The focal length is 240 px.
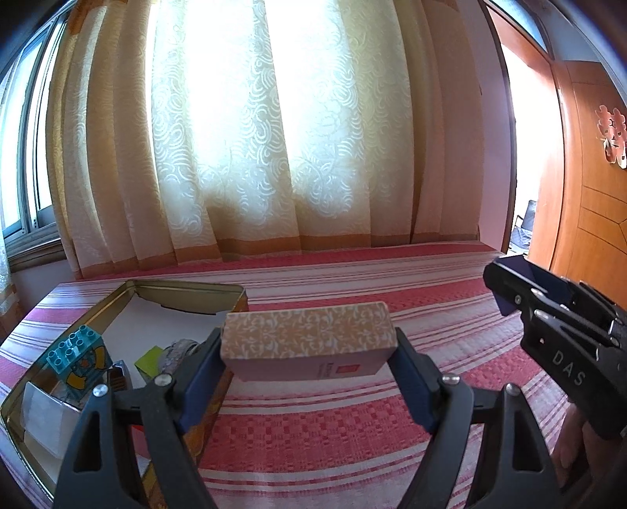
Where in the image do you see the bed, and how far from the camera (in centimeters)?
(314,431), 15.2 centimeters

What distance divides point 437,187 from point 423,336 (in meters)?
0.380

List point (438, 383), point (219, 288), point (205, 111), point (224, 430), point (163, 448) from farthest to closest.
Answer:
point (205, 111)
point (219, 288)
point (224, 430)
point (438, 383)
point (163, 448)

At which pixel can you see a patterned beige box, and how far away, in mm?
(308, 335), 99 mm

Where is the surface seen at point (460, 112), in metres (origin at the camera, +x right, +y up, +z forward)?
(0.362, 0.364, 0.386)

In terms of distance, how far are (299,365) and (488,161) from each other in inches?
30.73

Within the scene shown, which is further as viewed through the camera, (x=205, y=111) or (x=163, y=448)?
(x=205, y=111)

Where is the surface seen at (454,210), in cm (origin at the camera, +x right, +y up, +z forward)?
(37.2, 14.5, 50.8)

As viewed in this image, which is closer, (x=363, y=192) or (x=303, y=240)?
(x=363, y=192)

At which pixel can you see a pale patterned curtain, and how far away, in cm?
(274, 137), 36.5 cm

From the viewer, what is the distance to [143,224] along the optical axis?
1.255 ft

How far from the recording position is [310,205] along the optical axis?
17.94 inches

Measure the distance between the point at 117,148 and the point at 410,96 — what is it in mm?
579

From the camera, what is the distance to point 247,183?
0.403 meters

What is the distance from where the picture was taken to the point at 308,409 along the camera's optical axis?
17.2cm

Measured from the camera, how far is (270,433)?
0.150 m

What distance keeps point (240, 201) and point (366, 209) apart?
25.0 cm

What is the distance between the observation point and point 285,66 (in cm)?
32.4

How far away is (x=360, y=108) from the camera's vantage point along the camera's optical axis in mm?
369

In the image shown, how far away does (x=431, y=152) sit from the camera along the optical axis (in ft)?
1.377

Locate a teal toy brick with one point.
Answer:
(77, 352)

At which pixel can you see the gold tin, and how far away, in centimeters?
(188, 288), 27.4 centimeters
